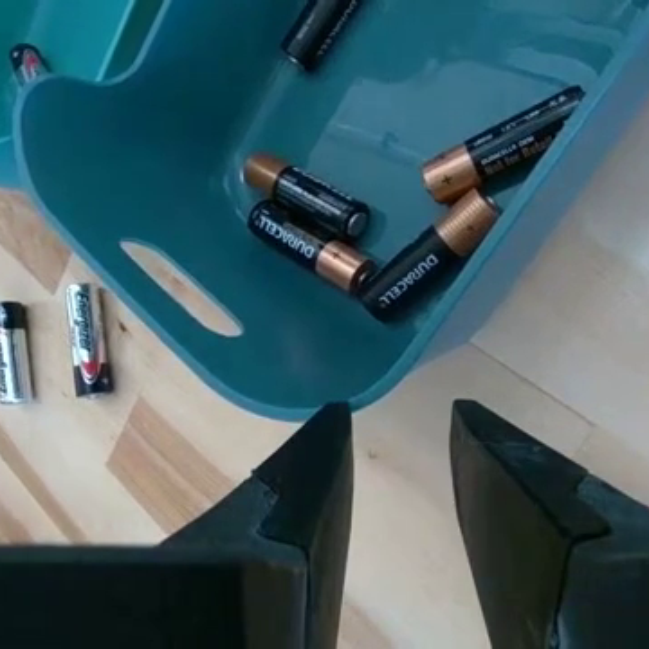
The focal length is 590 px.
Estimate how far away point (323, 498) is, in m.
0.070
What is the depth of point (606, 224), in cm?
16.5
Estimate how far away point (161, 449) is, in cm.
24.3
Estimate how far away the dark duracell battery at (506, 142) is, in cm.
17.0
